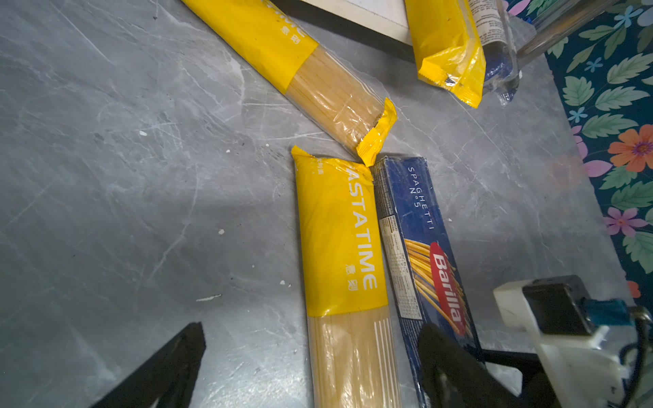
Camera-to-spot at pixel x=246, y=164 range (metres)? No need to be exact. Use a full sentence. The z-distance from the camera to the spot at pixel x=246, y=164 is 0.22 meters.
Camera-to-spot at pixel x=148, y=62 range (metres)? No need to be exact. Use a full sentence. The z-distance from the camera to the spot at pixel x=148, y=62 is 0.21 meters.
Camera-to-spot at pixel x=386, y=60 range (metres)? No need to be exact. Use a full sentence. The z-distance from the camera to the spot at pixel x=386, y=60 is 0.34 meters.
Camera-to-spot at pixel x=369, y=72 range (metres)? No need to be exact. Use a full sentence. The z-distance from the camera to the spot at pixel x=369, y=72 is 0.32 meters.
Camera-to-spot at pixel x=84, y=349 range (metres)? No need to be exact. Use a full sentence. The z-distance from the camera to the spot at pixel x=84, y=349 is 0.15 meters.
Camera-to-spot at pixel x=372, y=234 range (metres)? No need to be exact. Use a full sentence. The z-distance from the camera to the spot at pixel x=372, y=234 is 0.22 meters.
